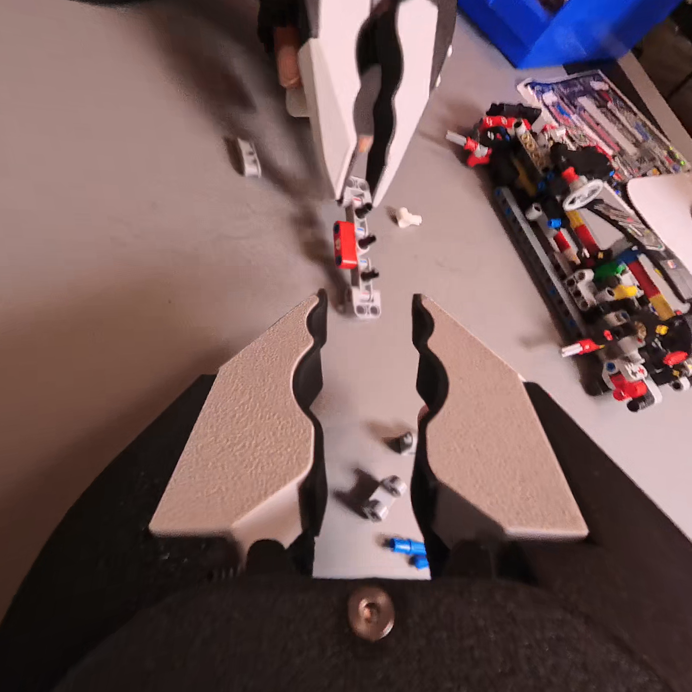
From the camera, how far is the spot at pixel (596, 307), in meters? The depth is 0.229m.
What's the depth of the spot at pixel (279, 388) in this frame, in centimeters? It's about 9.2cm away.
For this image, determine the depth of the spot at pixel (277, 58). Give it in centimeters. It's roughly 18.8cm from the lens.
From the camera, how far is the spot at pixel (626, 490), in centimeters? Somewhere near 6.6cm.
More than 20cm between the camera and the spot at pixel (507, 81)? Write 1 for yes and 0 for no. 1
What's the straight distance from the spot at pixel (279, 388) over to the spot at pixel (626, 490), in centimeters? 7.0cm or so.
